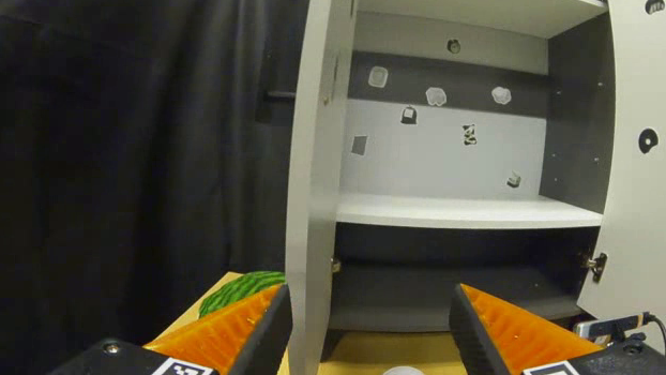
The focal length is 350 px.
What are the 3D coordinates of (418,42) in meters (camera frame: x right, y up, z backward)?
(0.184, 0.361, -0.674)

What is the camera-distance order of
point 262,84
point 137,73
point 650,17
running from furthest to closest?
1. point 262,84
2. point 137,73
3. point 650,17

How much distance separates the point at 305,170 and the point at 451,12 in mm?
617

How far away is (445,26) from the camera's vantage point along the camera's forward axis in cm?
66.1

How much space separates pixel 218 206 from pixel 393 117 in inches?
24.71

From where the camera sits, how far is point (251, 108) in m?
1.010

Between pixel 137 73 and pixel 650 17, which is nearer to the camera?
pixel 650 17

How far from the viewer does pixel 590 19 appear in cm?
45.5

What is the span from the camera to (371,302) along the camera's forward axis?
21.41 inches

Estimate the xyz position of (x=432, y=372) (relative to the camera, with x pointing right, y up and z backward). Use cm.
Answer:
(15.2, -36.5, -48.7)

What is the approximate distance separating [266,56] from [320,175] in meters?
0.874

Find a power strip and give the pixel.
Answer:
(616,327)

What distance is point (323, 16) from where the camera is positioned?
19.4 cm

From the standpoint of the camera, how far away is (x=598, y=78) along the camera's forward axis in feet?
1.540

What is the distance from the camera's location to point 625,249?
385mm

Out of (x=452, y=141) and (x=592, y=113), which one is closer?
(x=592, y=113)

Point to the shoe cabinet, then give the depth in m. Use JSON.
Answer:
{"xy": [466, 213], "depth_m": 0.515}

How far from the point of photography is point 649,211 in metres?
0.339

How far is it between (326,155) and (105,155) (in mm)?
531
